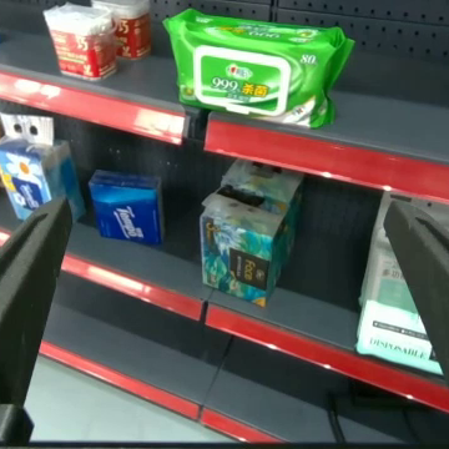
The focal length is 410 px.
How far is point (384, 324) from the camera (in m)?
0.69
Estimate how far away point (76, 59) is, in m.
0.57
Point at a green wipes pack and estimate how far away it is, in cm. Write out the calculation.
Pixel: (260, 67)
Edge pixels: (175, 58), (336, 79)
Size in the image = sqrt((336 - 175)^2 + (79 - 58)^2) = 162 px
True size: about 18.6 cm
Distance from the camera = focal length * true size / size in the image = 410 * 18.6 / 162 = 47.1 cm
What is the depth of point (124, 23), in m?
0.60
